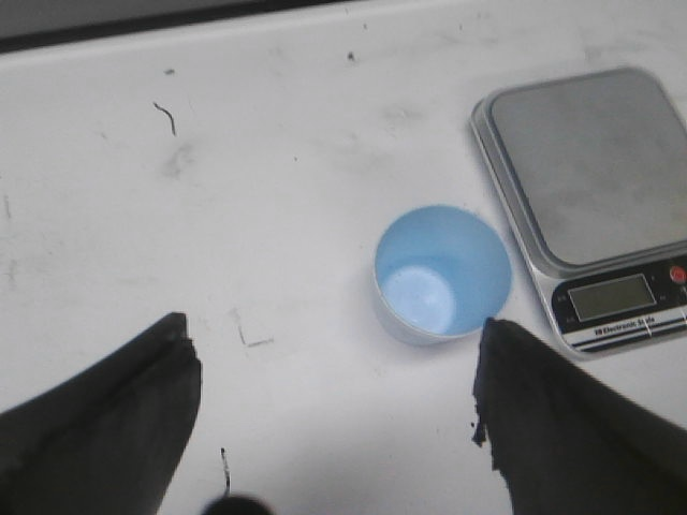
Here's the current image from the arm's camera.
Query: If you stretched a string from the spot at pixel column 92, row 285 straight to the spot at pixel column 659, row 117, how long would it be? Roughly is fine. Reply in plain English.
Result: The Euclidean distance from the spot at pixel column 92, row 285 to the spot at pixel column 659, row 117 measures 41cm.
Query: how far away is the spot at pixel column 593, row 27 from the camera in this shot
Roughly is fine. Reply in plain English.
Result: Looking through the camera, the spot at pixel column 593, row 27 is about 46cm away.
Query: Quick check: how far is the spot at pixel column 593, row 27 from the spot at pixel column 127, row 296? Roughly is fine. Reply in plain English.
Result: Measured in 3D, the distance from the spot at pixel column 593, row 27 to the spot at pixel column 127, row 296 is 43cm.
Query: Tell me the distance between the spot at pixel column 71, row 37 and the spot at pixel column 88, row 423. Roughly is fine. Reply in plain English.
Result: A string stretched from the spot at pixel column 71, row 37 to the spot at pixel column 88, row 423 would measure 45cm.
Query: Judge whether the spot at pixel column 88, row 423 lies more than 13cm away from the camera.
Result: No
